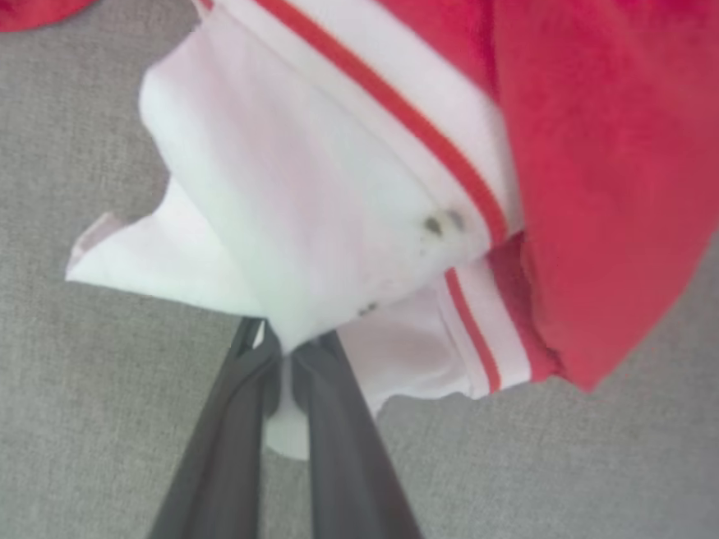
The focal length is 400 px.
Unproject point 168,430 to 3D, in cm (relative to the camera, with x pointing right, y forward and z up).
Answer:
(-7.0, 14.1, -6.0)

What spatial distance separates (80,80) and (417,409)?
16.1 centimetres

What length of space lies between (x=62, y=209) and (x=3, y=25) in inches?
2.50

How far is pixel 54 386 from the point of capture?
0.14 metres

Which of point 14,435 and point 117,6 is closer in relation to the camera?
point 117,6

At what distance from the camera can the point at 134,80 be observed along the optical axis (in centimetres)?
12.3

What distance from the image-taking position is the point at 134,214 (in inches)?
5.07

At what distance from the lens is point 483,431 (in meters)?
0.15

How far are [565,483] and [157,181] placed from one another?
180mm

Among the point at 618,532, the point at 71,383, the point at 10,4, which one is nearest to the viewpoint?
the point at 10,4

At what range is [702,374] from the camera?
15.2 centimetres

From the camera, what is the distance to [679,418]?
6.08 inches

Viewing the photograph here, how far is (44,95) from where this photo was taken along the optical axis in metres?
0.12

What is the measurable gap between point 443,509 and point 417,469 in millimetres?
19

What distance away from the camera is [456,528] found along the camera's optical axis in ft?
0.50

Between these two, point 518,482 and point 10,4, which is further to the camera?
point 518,482

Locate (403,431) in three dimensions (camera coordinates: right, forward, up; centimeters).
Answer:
(1.5, 14.3, -5.6)
